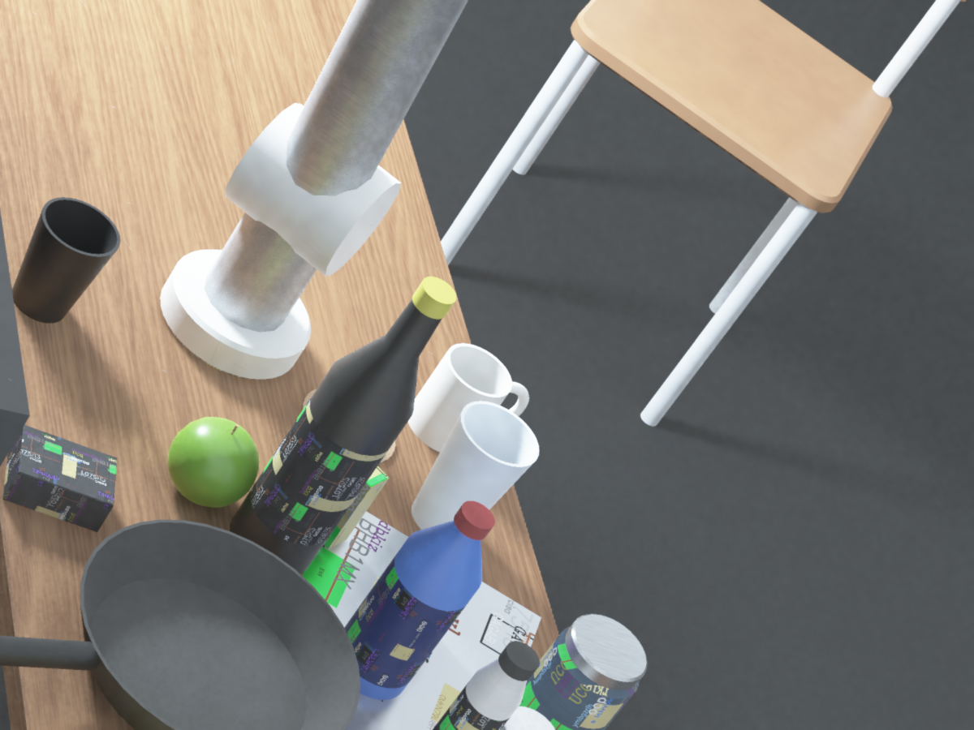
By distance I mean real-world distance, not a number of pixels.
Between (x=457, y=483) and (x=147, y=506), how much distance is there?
0.920 ft

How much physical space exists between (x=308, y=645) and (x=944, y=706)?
1892 mm

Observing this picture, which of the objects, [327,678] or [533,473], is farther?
[533,473]

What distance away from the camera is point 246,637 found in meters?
2.311

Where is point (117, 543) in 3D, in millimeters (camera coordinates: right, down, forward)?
(-290, 140, 2260)

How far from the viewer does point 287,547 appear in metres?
2.370

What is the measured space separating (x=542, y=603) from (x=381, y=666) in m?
0.265

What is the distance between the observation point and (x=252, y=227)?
98.82 inches

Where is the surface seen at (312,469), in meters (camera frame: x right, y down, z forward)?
(-0.141, 0.084, 2.322)

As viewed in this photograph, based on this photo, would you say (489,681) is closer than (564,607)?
Yes

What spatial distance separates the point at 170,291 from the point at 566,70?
4.889 feet

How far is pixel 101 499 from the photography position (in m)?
2.298

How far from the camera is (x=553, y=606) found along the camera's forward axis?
12.279 feet

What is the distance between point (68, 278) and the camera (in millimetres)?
2437

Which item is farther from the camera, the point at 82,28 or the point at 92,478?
the point at 82,28

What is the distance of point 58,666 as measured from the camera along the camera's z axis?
83.90 inches

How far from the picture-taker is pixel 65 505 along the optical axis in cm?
229.7

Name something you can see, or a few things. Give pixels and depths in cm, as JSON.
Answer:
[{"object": "box", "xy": [60, 478], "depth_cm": 229.0}, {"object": "cup", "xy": [476, 463], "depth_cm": 246.9}]
